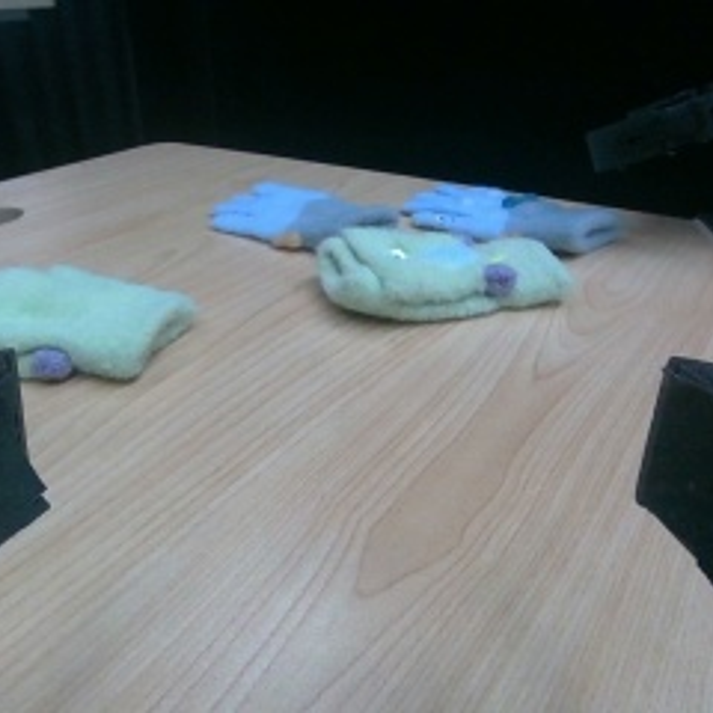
What's the end-to-end length of the soft green fuzzy cloth toy at pixel (405, 274) (mm)? Just the number.
119

Estimate the real-world distance between the soft green fuzzy cloth toy at pixel (405, 274) and the blue glove at pixel (476, 212). Measure in mm. Just the number.
142

Is the soft green fuzzy cloth toy at pixel (405, 274) or is the blue glove at pixel (476, 212) the farther one from the camera?
blue glove

